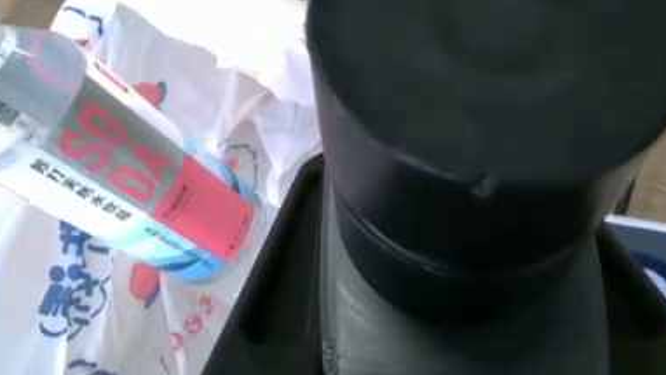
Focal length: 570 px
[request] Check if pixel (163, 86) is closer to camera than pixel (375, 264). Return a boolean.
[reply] False
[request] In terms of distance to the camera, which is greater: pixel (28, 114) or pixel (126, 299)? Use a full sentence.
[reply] Comparing pixel (28, 114) with pixel (126, 299), the object at greater depth is pixel (126, 299).
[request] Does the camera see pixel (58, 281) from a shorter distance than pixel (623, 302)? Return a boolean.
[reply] False
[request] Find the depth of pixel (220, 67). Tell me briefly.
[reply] Pixel (220, 67) has a depth from the camera of 34.5 cm.
